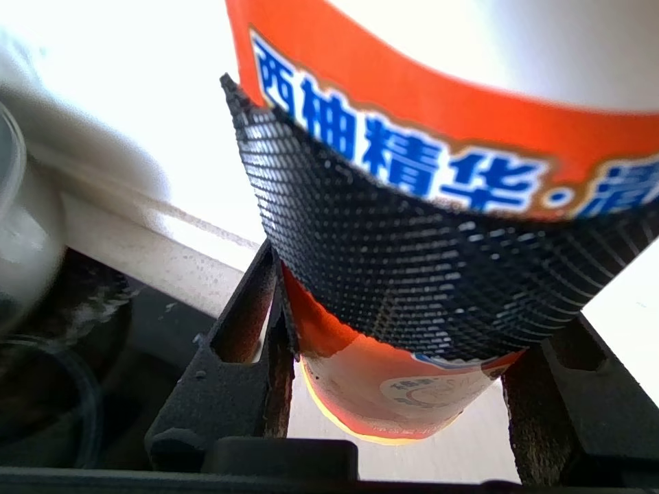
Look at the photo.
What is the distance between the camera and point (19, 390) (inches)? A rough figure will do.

15

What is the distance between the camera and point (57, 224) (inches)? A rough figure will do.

16

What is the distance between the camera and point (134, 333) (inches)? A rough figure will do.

16

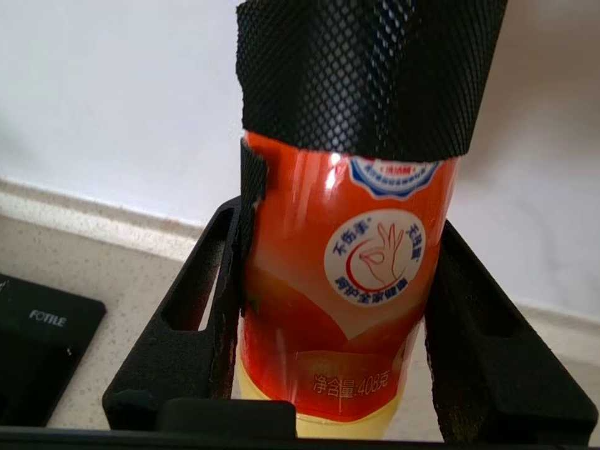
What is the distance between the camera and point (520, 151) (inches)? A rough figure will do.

7

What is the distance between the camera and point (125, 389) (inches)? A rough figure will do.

3

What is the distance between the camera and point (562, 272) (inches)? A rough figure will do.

9

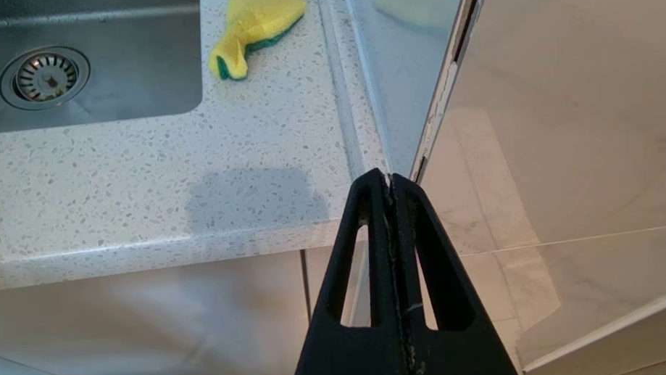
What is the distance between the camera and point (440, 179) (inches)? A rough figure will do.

9

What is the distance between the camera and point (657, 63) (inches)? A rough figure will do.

7

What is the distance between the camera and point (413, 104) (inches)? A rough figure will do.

9

